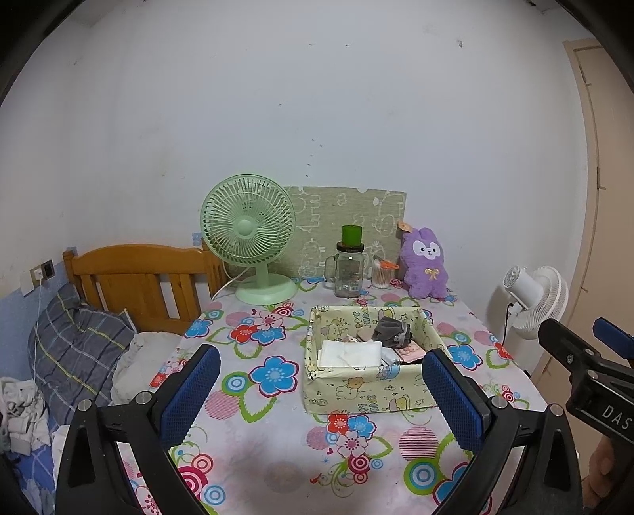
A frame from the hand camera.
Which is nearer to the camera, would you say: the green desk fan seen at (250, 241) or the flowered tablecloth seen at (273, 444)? The flowered tablecloth is nearer the lens.
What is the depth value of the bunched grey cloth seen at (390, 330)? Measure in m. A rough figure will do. The depth is 0.35 m.
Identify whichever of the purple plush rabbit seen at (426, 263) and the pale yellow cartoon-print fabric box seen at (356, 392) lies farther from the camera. The purple plush rabbit, I'd say.
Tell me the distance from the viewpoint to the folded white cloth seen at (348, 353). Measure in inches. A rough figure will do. I'd say 13 in.
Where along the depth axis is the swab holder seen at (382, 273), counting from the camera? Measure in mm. Somewhere near 684 mm.
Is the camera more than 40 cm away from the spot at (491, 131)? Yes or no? yes
